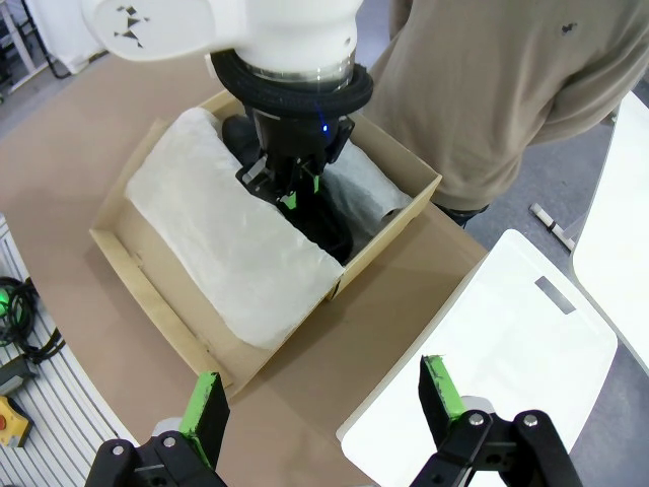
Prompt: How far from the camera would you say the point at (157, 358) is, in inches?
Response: 18.3 inches

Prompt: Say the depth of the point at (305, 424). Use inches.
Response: 17.8 inches

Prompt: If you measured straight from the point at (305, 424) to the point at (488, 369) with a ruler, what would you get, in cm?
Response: 28.0 centimetres

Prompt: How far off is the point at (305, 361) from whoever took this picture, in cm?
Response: 48.8 centimetres

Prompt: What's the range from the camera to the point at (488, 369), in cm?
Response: 49.8 centimetres

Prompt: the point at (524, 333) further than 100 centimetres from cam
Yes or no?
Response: No

